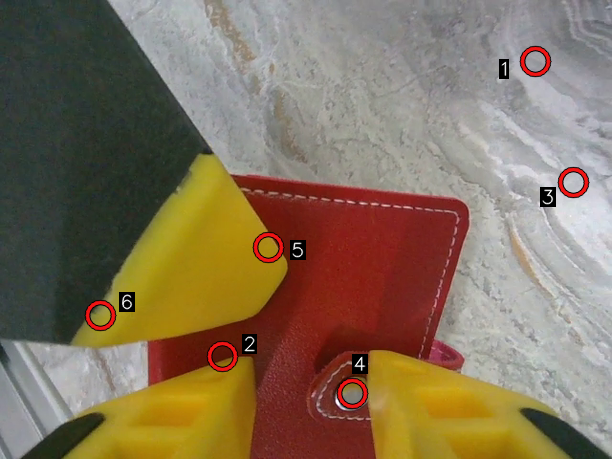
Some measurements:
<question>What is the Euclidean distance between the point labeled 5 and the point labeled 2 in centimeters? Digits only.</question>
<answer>3.3</answer>
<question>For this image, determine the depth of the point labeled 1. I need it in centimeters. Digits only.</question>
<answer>12.0</answer>
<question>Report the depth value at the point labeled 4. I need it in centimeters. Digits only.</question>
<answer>9.2</answer>
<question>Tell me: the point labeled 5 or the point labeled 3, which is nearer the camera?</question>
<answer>point labeled 5</answer>
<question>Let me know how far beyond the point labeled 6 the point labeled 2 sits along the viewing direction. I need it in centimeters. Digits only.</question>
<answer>3.7</answer>
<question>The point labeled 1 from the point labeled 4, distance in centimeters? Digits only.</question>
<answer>11.7</answer>
